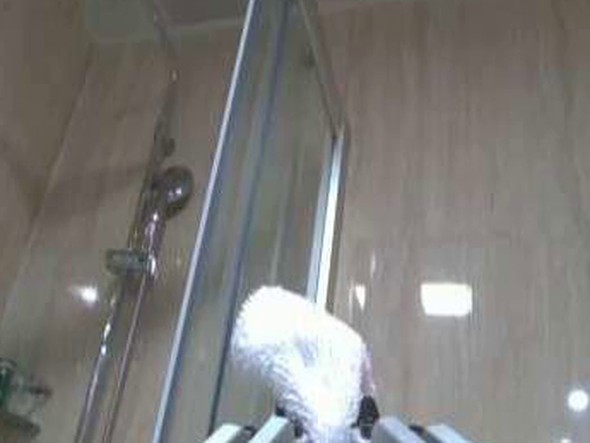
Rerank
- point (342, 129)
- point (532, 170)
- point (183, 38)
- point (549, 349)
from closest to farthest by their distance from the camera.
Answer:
point (549, 349) < point (532, 170) < point (342, 129) < point (183, 38)

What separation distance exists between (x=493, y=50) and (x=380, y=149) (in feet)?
1.09

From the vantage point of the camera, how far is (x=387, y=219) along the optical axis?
48.62 inches

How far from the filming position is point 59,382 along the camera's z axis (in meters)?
1.30

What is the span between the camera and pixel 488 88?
4.274ft

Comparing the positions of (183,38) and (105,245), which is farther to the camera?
(183,38)

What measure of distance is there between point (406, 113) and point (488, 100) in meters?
0.19

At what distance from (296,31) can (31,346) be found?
86.4 cm

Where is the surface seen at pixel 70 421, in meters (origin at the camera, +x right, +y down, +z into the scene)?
(-0.508, 0.340, 1.252)

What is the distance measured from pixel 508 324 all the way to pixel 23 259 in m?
1.22

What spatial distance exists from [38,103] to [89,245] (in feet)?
1.19

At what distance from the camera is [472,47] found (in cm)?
136.7

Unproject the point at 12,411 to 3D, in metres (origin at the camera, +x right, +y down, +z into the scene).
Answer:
(-0.638, 0.322, 1.247)

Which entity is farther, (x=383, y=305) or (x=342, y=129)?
(x=342, y=129)

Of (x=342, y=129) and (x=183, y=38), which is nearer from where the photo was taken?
(x=342, y=129)

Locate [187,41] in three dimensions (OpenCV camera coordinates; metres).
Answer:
(-0.321, -0.401, 1.659)

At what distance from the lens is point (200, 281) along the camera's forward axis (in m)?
0.77

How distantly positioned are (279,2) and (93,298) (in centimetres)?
72.2

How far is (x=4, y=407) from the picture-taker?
1242 mm

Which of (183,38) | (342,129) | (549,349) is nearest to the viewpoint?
(549,349)

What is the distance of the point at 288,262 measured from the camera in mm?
1074

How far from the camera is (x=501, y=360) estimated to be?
104.1 centimetres

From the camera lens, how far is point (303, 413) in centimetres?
19.5
